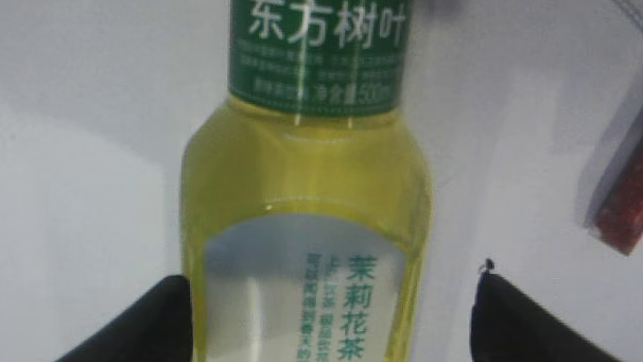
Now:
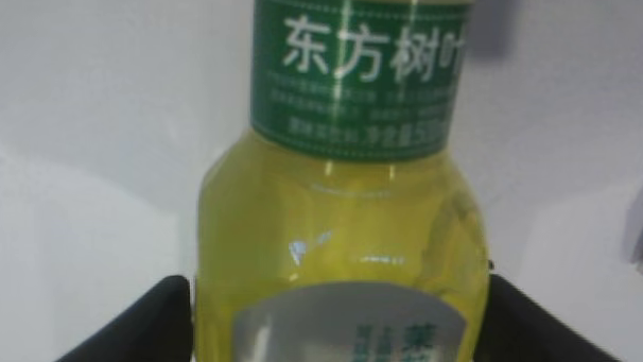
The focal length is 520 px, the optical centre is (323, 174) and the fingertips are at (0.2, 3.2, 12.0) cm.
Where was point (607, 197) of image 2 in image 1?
[559, 166]
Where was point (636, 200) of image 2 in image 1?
[586, 168]
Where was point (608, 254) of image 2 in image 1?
[562, 220]
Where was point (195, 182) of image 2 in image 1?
[180, 148]
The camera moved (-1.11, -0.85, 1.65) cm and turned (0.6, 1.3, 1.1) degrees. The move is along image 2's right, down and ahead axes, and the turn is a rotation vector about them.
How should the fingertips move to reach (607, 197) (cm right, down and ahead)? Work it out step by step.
In image 1: (559, 166)
Lens distortion: small
Corrected for the turn = (559, 166) rotated by (-0.6, -1.3, -1.1) degrees = (545, 167)
Disparity in x = 545 - 607 = -62 px
Pixels from centre = 545 - 323 = 222 px
Depth = (focal length * move right - pixels from centre * move ahead) / disparity = (520 * (-1.11) - 222 * 1.65) / (-62) = (-577.2 - 366.3) / (-62) = -943.5 / (-62) = 15.2 cm
Right of the camera = (x - centre x) * depth / focal length = (607 - 323) * 15.2 / 520 = 8.3 cm
Down from the camera = (y - centre y) * depth / focal length = (197 - 174) * 15.2 / 520 = 0.7 cm
Offset = (right, down, depth) - fingertips = (8.3, 0.7, 15.2) - (0.2, 3.2, 12.0) = (8.1, -2.5, 3.2) cm
Is that point where the fingertips would close? no
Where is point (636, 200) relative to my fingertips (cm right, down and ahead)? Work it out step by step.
In image 1: (586, 168)
Lens distortion: small
Corrected for the turn = (586, 168) rotated by (-0.6, -1.3, -1.1) degrees = (571, 169)
Disparity in x = 571 - 636 = -65 px
Pixels from centre = 571 - 323 = 248 px
Depth = (focal length * move right - pixels from centre * move ahead) / disparity = (520 * (-1.11) - 248 * 1.65) / (-65) = (-577.2 - 409.2) / (-65) = -986.4 / (-65) = 15.2 cm
Right of the camera: about 9.0 cm
Down from the camera: about 0.7 cm
Offset = (right, down, depth) - fingertips = (9.0, 0.7, 15.2) - (0.2, 3.2, 12.0) = (8.8, -2.5, 3.2) cm
Is that point where the fingertips would close? no
